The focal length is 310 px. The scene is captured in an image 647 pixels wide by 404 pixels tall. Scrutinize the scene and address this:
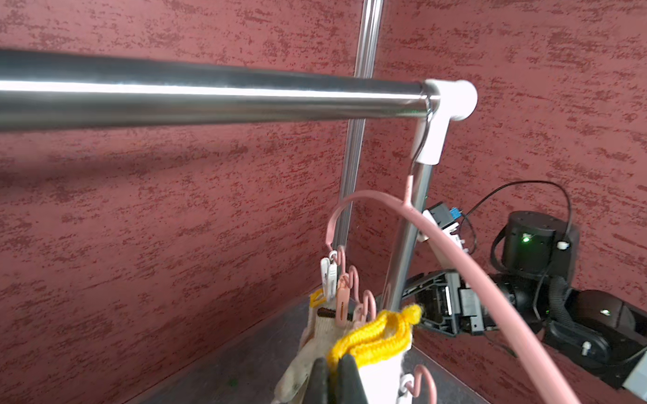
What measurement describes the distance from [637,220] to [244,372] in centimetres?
81.7

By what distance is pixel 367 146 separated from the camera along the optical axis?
88.1 centimetres

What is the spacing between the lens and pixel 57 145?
0.431 metres

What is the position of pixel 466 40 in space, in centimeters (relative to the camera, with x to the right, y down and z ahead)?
(29.8, -31.5, 64.1)

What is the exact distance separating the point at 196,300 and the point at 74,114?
670mm

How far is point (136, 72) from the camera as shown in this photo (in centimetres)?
10.7

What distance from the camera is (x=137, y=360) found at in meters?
0.651

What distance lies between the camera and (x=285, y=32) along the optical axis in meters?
0.620

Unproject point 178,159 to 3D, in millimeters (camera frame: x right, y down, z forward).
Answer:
(-252, -71, 556)

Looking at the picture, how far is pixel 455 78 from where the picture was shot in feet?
2.208

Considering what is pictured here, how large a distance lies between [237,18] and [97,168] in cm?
31.8

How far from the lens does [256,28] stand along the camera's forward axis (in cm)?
57.3

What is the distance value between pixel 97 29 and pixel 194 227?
1.103ft

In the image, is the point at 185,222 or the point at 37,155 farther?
the point at 185,222

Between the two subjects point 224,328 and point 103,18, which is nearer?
point 103,18

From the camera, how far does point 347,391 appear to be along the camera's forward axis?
3.11 inches

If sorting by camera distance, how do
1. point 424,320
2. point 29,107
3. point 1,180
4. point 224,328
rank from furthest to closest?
point 224,328 → point 1,180 → point 424,320 → point 29,107

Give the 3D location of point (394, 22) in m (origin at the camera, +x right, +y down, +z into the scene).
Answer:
(0.172, -0.405, 0.745)

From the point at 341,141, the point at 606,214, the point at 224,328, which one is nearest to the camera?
the point at 606,214

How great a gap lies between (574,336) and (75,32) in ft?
2.174

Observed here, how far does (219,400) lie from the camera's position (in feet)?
2.222

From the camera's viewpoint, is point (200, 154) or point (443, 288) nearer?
point (443, 288)

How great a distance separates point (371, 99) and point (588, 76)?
563mm
